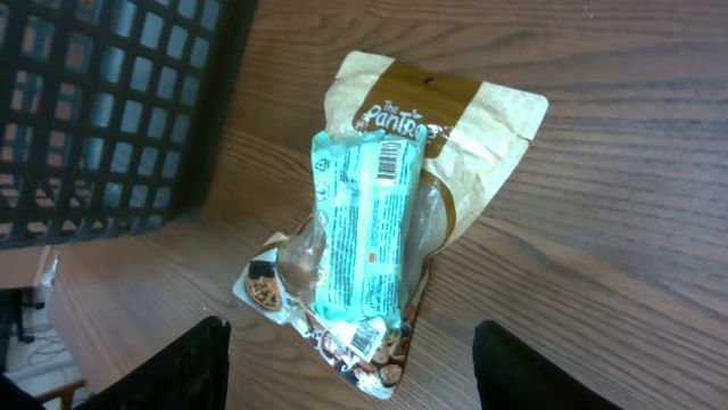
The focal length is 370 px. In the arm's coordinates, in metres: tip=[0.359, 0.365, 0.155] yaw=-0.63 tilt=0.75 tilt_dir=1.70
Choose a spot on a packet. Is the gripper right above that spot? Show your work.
Packet: pixel (479, 117)
Where the gripper would land: (499, 279)
Gap right in the picture ≈ -0.007 m
Gap up in the picture ≈ 0.101 m
Picture right, in the arm's axes = (cos(yaw), sin(yaw)) = (cos(-0.63), sin(-0.63)) = (0.808, -0.589)
Picture up, in the arm's axes = (-sin(yaw), cos(yaw)) = (0.589, 0.808)
Move = gap right × picture right + gap up × picture up = -0.007 × (0.808, -0.589) + 0.101 × (0.589, 0.808) = (0.054, 0.086) m
Goal = tip + move = (0.359, 0.365) + (0.054, 0.086) = (0.413, 0.451) m
Distance to move = √(0.054² + 0.086²) = 0.102 m
Lined up (within 0.02 m)? 0.102 ≥ 0.02, so no
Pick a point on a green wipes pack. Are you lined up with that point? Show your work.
Green wipes pack: pixel (367, 165)
Where the gripper would land: (499, 279)
Gap right in the picture ≈ -0.066 m
Gap up in the picture ≈ 0.071 m
Picture right, in the arm's axes = (cos(yaw), sin(yaw)) = (cos(-0.63), sin(-0.63)) = (0.808, -0.589)
Picture up, in the arm's axes = (-sin(yaw), cos(yaw)) = (0.589, 0.808)
Move = gap right × picture right + gap up × picture up = -0.066 × (0.808, -0.589) + 0.071 × (0.589, 0.808) = (-0.012, 0.096) m
Goal = tip + move = (0.359, 0.365) + (-0.012, 0.096) = (0.347, 0.461) m
Distance to move = √((-0.012)² + 0.096²) = 0.097 m
Lined up (within 0.02 m)? 0.097 ≥ 0.02, so no
